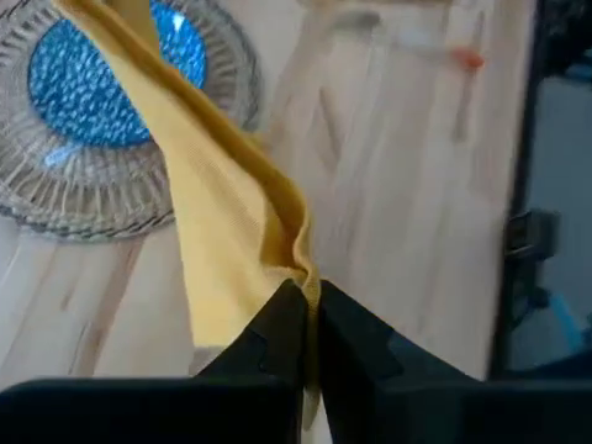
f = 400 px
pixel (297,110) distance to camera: 19.0 in
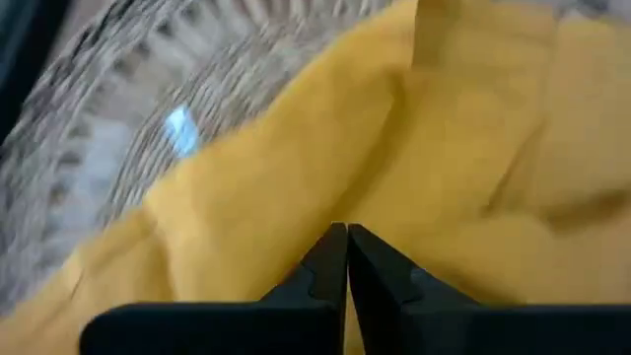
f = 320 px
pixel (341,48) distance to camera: 5.9 in
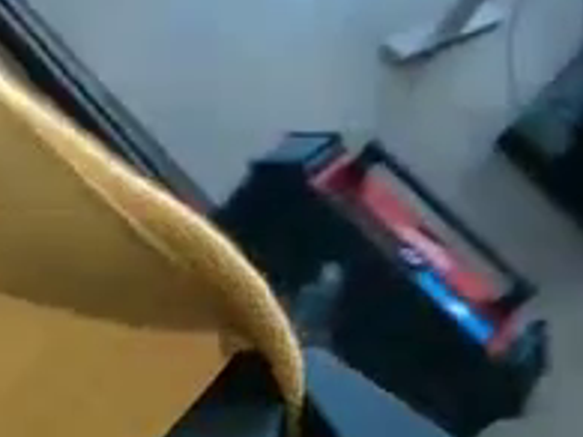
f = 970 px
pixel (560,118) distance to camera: 98.3 in
